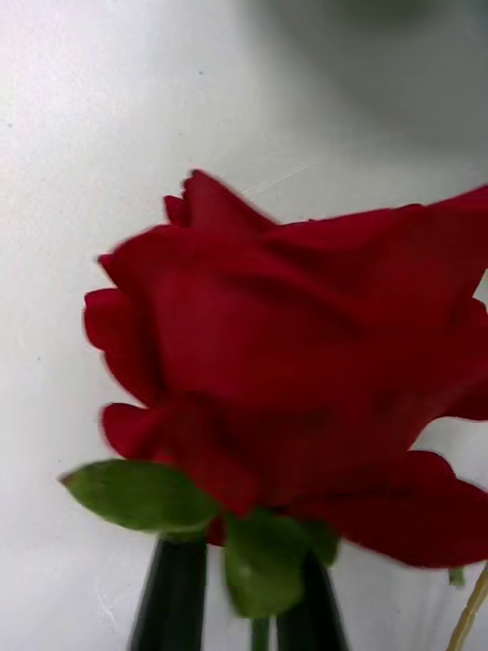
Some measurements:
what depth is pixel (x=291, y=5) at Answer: roughly 0.121 m
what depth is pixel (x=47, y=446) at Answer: roughly 0.121 m
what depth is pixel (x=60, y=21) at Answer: roughly 0.122 m
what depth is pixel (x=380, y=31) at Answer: roughly 0.121 m
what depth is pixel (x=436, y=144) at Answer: roughly 0.120 m
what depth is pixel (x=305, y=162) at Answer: roughly 0.121 m
